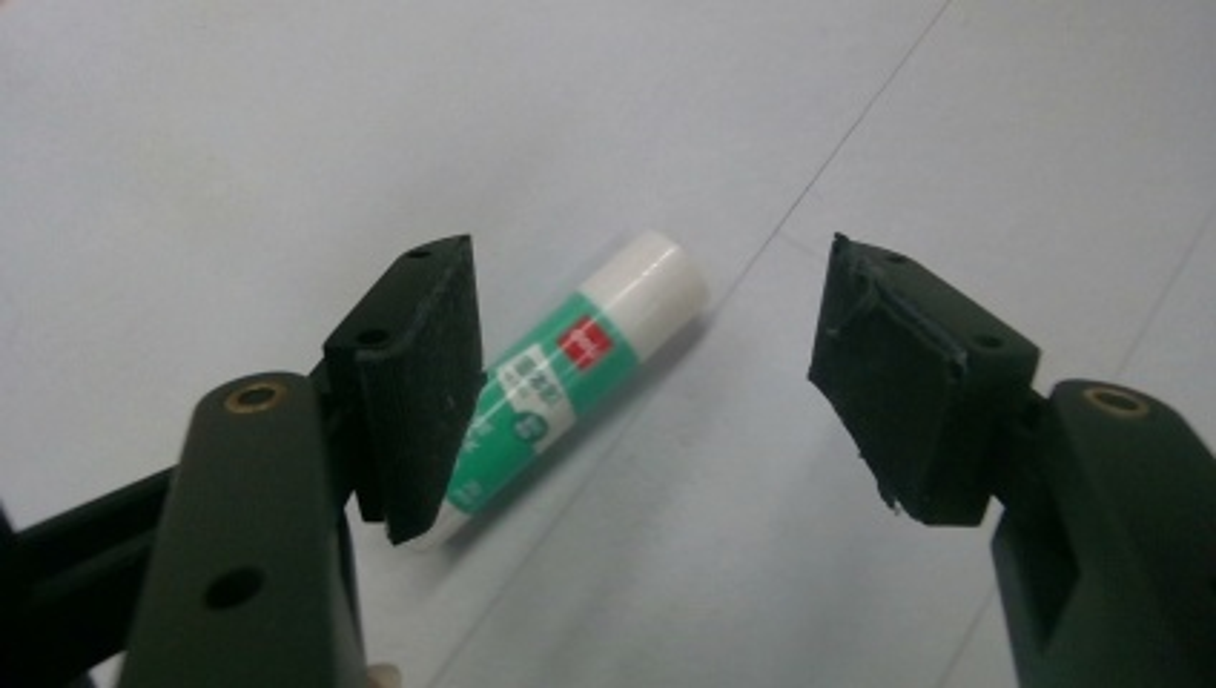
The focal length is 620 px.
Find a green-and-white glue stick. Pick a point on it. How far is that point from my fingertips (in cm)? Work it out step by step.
Where the fingertips would meet: pixel (635, 317), depth ~ 10.8 cm
Green-and-white glue stick: pixel (640, 299), depth ~ 15.1 cm
Ahead = object depth - fingertip depth = 15.1 - 10.8 = 4.3 cm
Right of the fingertips ~ 0.3 cm
Down from the fingertips ~ -0.6 cm
Straight-line distance = sqrt(ahead**2 + right**2 + down**2) = sqrt(4.3**2 + 0.3**2 + (-0.6)**2) = 4.4 cm
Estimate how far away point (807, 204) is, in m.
0.18
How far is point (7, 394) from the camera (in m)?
0.19
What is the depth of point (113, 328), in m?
0.19
